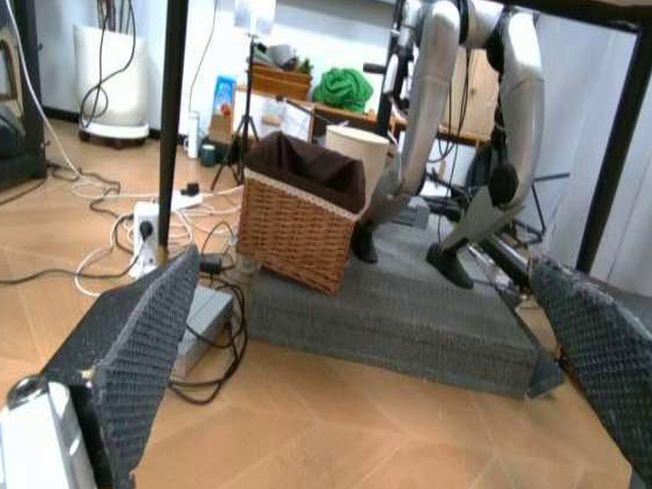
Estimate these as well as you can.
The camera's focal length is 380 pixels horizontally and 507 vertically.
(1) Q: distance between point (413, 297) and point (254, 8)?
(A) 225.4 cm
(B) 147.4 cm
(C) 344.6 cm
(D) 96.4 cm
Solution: B
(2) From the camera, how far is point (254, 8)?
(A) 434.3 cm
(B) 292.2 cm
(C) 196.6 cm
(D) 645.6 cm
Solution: C
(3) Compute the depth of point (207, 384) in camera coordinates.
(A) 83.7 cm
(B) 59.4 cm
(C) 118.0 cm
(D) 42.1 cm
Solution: A
